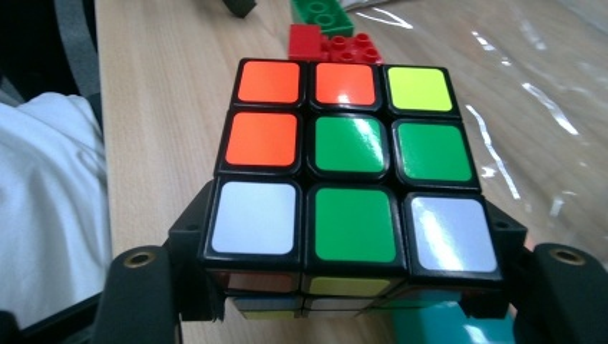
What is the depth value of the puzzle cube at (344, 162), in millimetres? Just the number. 72
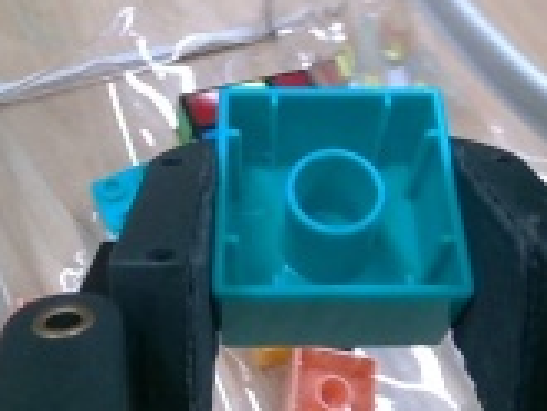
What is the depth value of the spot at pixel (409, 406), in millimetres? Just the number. 294
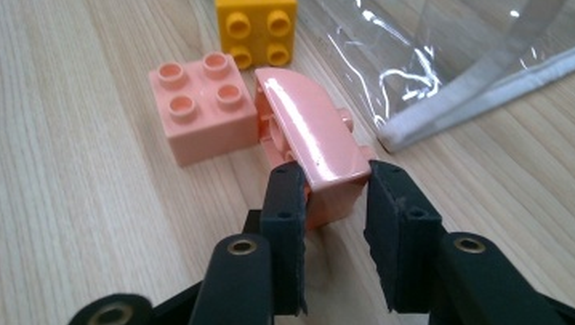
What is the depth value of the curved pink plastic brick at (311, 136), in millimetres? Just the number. 94
